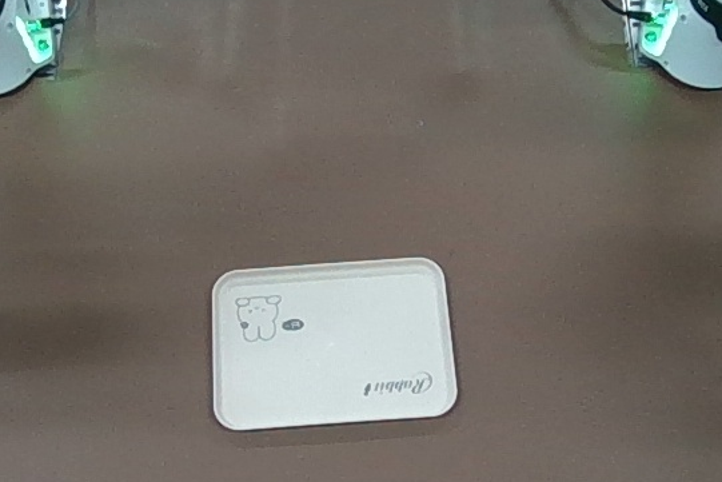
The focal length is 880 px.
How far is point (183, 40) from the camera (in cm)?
131.3
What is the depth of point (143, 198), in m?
1.219
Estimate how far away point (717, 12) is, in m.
1.149
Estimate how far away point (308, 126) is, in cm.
124.2
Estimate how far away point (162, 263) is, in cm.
118.7
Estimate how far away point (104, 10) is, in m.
1.336
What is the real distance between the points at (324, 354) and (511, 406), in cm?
24.5
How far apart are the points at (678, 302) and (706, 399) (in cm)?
13.3
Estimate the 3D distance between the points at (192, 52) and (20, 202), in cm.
33.4
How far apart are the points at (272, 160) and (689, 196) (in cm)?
57.4
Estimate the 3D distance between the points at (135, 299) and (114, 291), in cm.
3.3
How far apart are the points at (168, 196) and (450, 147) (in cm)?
40.0
